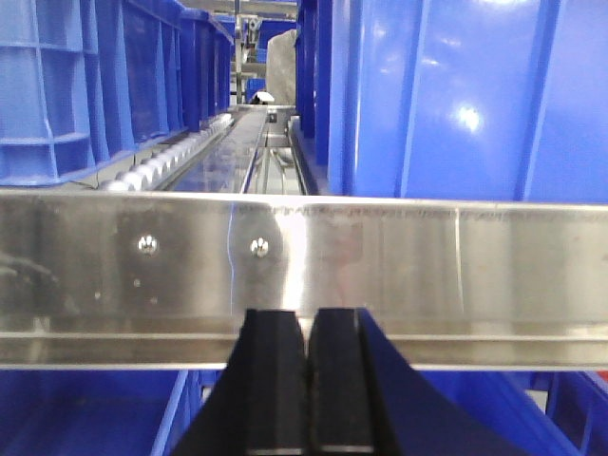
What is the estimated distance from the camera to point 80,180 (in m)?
0.311

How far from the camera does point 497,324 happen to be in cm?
26.8

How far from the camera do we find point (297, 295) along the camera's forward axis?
0.259 m

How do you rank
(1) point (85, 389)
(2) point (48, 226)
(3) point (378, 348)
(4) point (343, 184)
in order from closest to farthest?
1. (3) point (378, 348)
2. (2) point (48, 226)
3. (4) point (343, 184)
4. (1) point (85, 389)

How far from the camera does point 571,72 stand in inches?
9.36

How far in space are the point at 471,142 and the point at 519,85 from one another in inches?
1.43

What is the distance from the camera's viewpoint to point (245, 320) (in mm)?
107

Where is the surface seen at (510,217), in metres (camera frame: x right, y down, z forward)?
(0.110, 0.002, 0.251)

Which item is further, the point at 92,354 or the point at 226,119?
the point at 226,119

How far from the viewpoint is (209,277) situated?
251mm

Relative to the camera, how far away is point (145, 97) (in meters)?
0.488

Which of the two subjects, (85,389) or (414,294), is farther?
(85,389)

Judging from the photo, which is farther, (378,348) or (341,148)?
(341,148)

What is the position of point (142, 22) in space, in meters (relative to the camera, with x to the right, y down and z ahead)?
(-0.158, -0.188, 0.468)

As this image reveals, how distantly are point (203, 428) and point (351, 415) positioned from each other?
0.080 feet

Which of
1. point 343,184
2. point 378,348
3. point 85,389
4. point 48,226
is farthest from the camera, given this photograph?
point 85,389

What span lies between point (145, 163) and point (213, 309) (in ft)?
0.807

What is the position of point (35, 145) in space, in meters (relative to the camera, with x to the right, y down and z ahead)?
(-0.161, -0.040, 0.286)

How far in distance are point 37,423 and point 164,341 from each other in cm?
79.1

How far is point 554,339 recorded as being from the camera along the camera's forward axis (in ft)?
0.900

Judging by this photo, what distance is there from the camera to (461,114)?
0.248 m

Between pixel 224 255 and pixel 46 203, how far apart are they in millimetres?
91

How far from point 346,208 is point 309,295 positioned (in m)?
0.053
